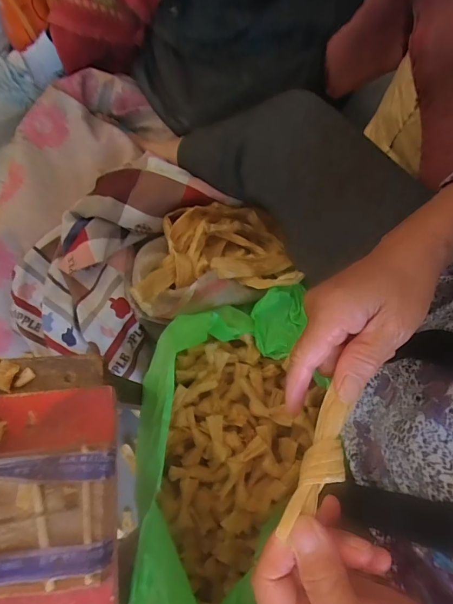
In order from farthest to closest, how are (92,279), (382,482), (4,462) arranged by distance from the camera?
1. (92,279)
2. (382,482)
3. (4,462)

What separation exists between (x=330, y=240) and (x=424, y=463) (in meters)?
0.266

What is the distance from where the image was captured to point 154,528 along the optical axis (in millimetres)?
368

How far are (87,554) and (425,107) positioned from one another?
0.573 m

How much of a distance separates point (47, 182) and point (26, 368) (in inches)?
20.78

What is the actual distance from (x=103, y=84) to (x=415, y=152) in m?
0.648

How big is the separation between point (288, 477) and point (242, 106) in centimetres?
69.2

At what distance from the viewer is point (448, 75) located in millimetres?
470

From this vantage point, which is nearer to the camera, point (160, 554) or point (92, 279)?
point (160, 554)

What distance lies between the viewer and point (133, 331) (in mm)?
623

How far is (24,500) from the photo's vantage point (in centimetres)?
26.3

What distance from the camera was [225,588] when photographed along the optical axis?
1.450 ft

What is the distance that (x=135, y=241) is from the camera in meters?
0.653

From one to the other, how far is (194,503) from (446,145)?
549 millimetres

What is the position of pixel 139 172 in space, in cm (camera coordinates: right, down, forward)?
(-14.1, -21.1, 63.5)

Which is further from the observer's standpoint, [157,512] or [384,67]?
[384,67]

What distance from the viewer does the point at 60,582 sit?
246 millimetres

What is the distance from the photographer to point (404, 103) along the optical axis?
563mm

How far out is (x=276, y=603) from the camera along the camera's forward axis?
20.4cm

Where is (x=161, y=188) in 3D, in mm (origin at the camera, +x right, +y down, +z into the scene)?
(-108, -190, 653)

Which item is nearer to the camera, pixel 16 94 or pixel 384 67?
pixel 384 67

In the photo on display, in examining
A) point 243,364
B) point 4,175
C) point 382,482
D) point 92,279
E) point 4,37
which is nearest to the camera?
point 382,482

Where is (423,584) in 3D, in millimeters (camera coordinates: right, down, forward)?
(146, 210, 290)
